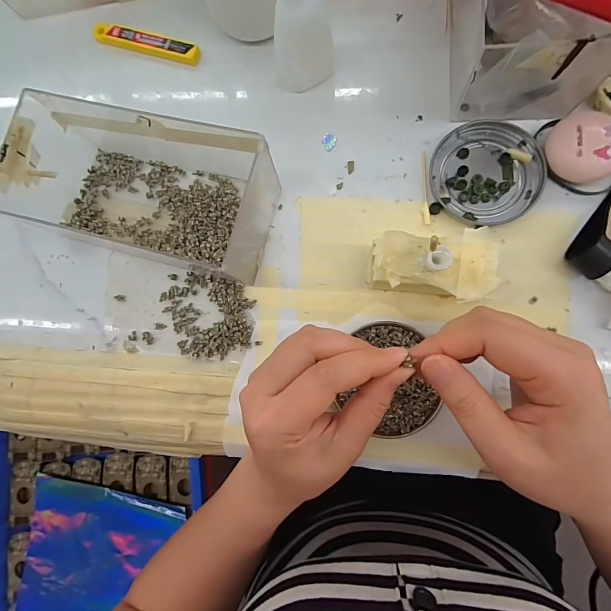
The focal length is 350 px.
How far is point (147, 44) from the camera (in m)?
0.306
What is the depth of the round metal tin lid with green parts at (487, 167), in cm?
26.1
